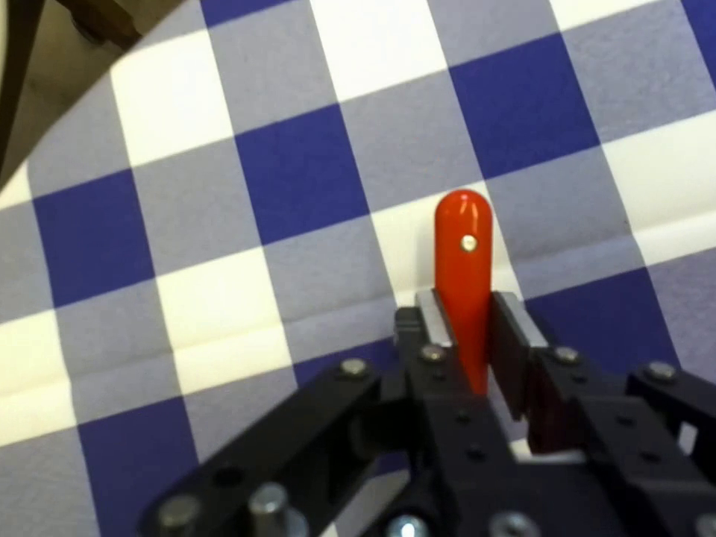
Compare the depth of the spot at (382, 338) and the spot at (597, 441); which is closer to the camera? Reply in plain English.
The spot at (597, 441).
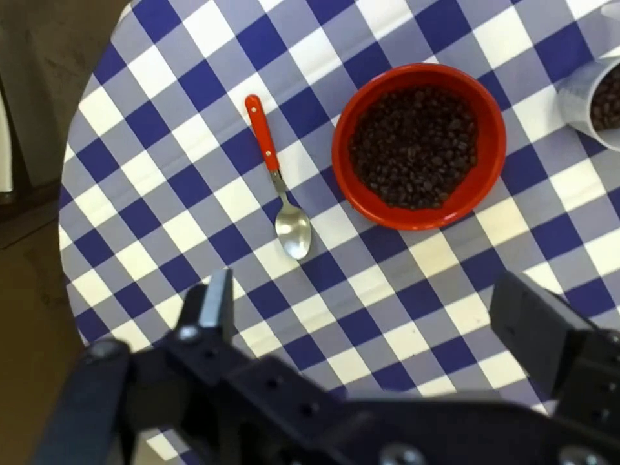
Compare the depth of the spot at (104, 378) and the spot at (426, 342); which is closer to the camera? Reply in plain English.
The spot at (104, 378).
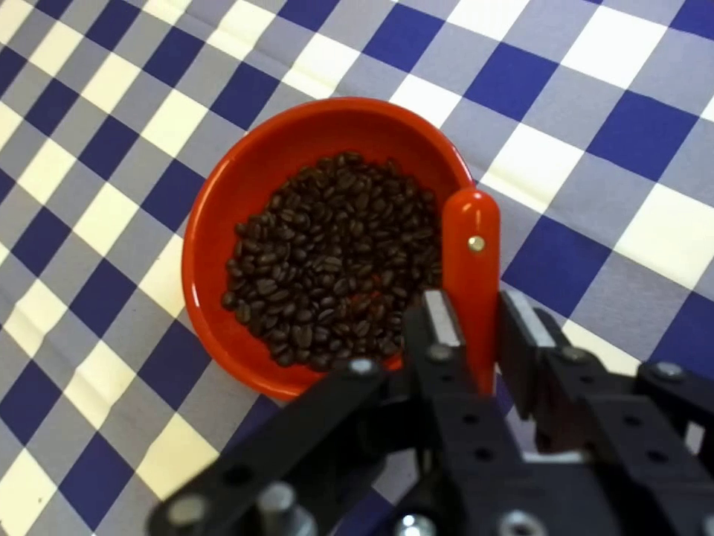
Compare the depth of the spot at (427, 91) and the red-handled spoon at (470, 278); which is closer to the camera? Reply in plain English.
The red-handled spoon at (470, 278).
